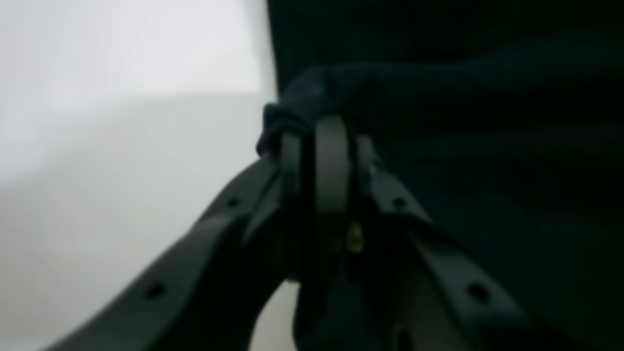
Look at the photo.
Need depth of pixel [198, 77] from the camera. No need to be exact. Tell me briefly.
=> The camera is 17 centimeters from pixel [198, 77].
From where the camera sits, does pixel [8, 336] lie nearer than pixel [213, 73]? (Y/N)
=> N
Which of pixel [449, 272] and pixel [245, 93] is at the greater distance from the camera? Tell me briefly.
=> The more distant is pixel [245, 93].
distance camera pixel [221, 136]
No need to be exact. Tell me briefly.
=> The camera is 17 centimeters from pixel [221, 136].
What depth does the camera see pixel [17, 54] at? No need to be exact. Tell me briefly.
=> It's roughly 19 centimeters from the lens.
